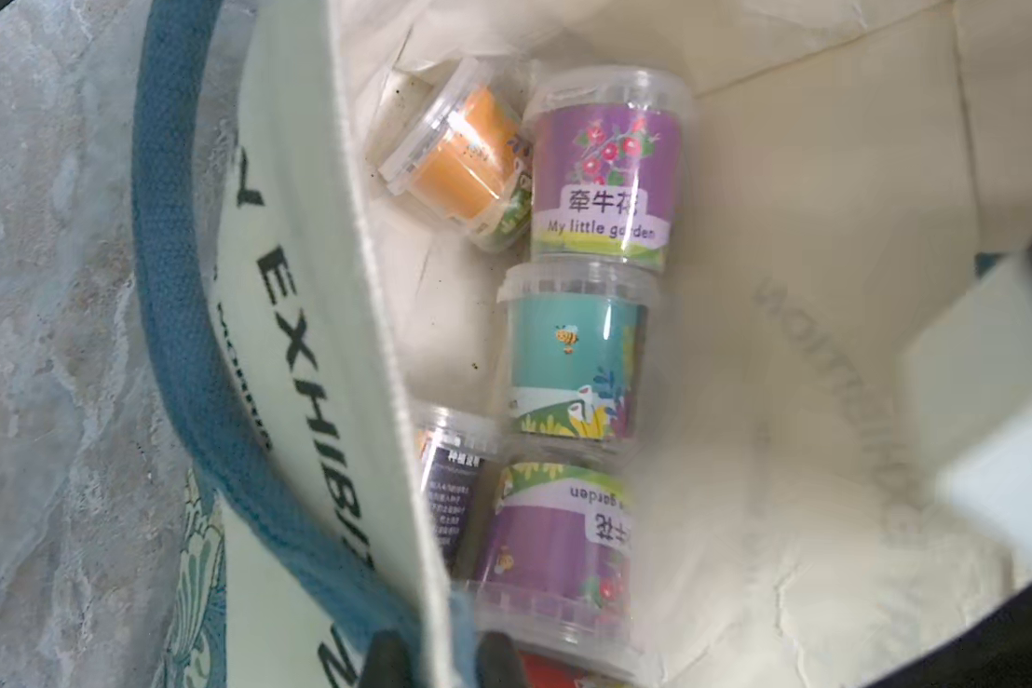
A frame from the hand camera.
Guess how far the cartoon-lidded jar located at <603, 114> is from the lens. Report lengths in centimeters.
Approximately 24.8 cm.
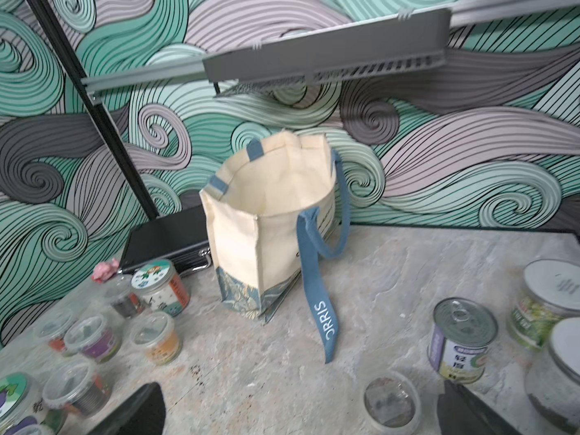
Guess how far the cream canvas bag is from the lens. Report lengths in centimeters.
Approximately 66.2 cm.
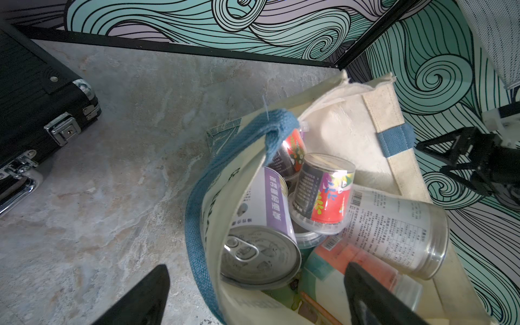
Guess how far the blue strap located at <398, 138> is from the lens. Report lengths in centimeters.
Approximately 25.4 cm.
